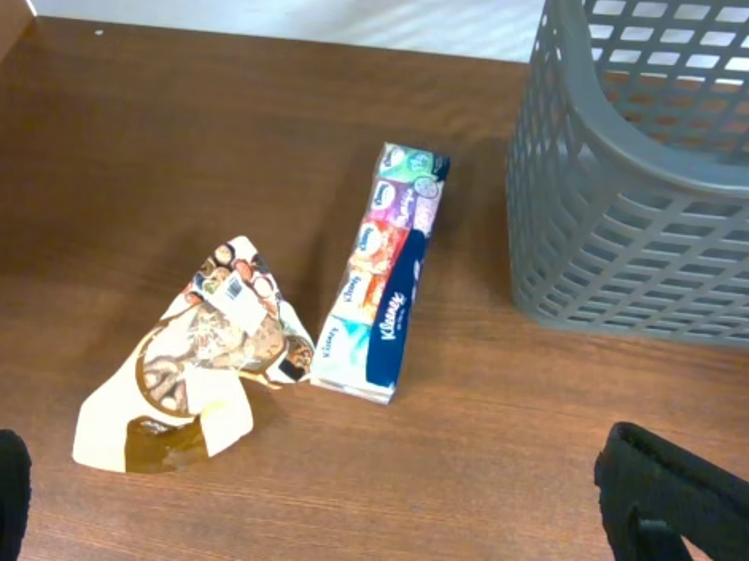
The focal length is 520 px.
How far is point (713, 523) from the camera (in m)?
0.070
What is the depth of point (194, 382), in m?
0.437
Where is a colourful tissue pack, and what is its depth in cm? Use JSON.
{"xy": [361, 340], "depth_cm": 44.0}
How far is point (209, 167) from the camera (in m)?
0.607
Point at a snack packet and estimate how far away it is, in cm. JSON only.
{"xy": [164, 417], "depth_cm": 42.3}
